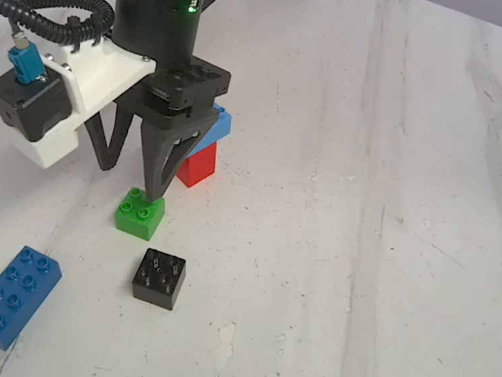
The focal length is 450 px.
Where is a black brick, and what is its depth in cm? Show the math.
Location: (160, 277)
Endpoints: (136, 270), (181, 286)
Span in pixels = sqrt((181 - 136)^2 + (286 - 270)^2) = 48 px
Physical span ≈ 3.7 cm
Distance = focal length * physical span / span in pixels = 450 * 3.7 / 48 = 34.7 cm
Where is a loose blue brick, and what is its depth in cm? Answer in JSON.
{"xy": [15, 297], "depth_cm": 32.3}
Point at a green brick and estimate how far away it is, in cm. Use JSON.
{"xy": [141, 214], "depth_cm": 37.8}
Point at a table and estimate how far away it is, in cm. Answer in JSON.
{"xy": [317, 255], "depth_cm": 37.4}
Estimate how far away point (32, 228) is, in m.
0.388
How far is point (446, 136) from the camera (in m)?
0.479
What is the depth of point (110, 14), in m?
0.286
